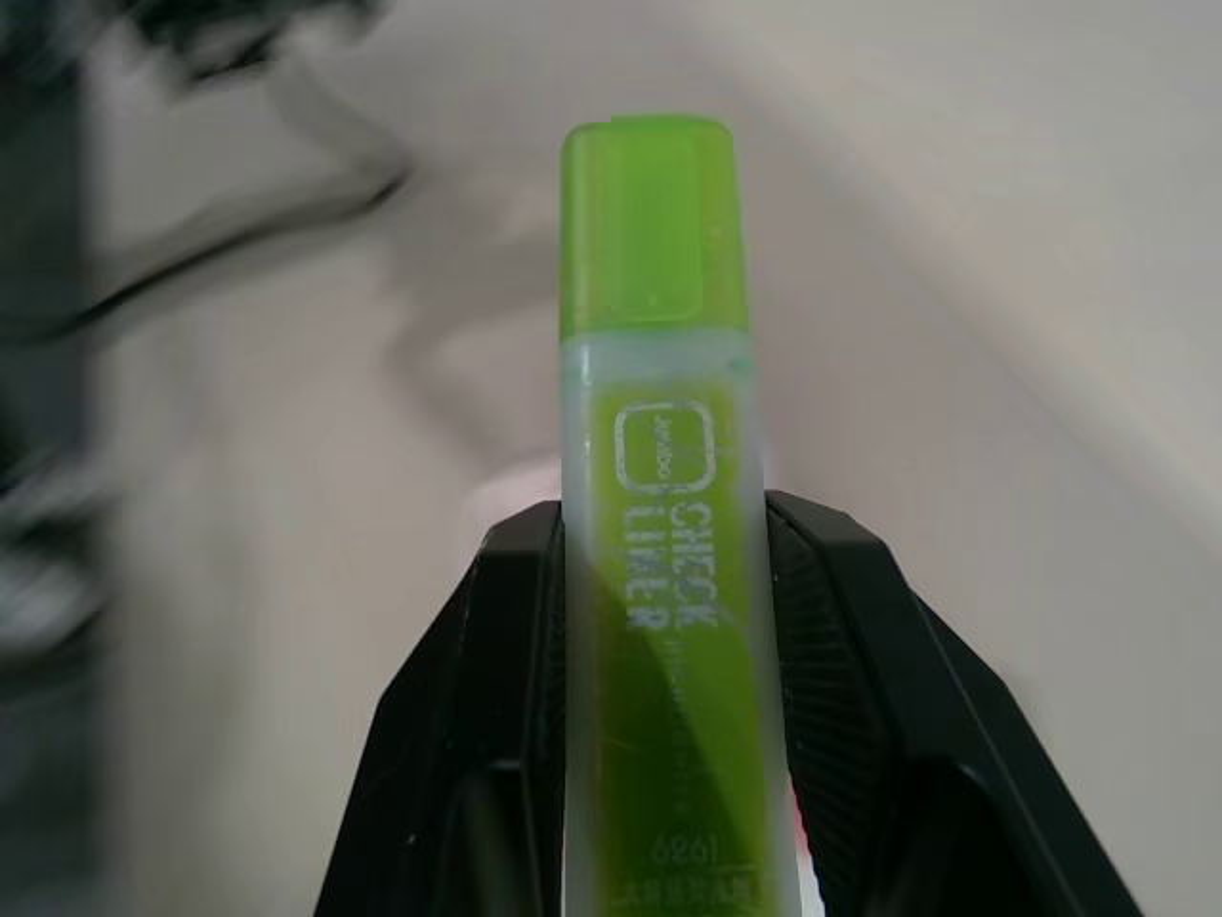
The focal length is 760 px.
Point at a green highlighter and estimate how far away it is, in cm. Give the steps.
Position in the image: (659, 554)
Endpoints: (564, 517), (762, 515)
Size in pixels = √((762 − 564)² + (517 − 515)²) = 198 px
Actual size ≈ 2.3 cm
Distance = focal length × actual size ÷ size in pixels = 760 × 2.3 ÷ 198 = 8.8 cm
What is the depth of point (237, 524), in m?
0.272
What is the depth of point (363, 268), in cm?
34.2
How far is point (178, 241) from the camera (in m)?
0.348
